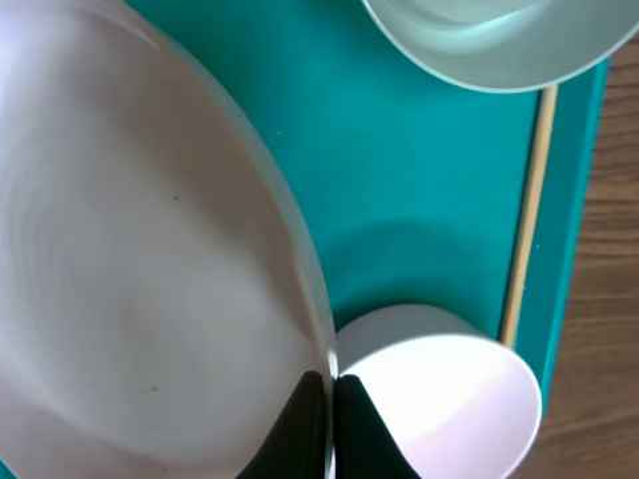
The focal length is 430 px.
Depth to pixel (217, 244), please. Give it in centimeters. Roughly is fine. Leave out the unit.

12

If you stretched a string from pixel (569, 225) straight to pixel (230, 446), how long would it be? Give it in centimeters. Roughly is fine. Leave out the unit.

18

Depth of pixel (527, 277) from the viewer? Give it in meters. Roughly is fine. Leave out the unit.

0.23

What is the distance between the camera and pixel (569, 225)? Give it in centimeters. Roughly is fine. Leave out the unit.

21

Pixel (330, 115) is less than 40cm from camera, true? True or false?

True.

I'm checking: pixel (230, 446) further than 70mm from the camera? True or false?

True.

